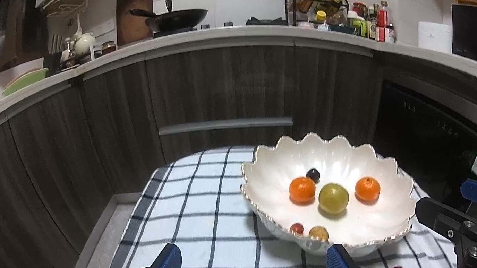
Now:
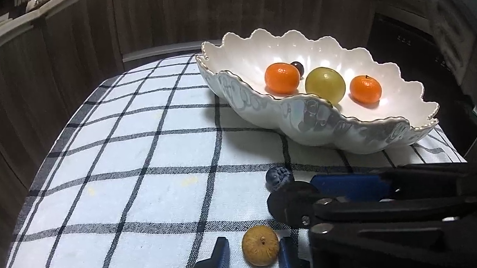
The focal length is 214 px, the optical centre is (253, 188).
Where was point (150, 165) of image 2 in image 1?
[213, 266]
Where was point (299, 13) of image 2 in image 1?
[315, 90]
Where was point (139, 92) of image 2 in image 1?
[190, 193]
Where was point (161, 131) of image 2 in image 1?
[216, 237]
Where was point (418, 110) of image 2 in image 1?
[405, 207]
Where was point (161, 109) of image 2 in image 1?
[212, 216]
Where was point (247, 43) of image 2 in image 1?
[275, 154]
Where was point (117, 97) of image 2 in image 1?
[171, 196]
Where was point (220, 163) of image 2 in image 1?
[260, 266]
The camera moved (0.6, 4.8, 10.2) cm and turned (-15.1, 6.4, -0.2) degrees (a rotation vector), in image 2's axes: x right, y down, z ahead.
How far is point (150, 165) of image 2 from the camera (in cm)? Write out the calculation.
In image 1: (213, 266)
Lens distortion: too large to triangulate
Depth by eye ≈ 16.6 cm
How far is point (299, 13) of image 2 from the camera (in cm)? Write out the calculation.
In image 1: (315, 90)
Lens distortion: too large to triangulate
Depth by eye ≈ 57.1 cm
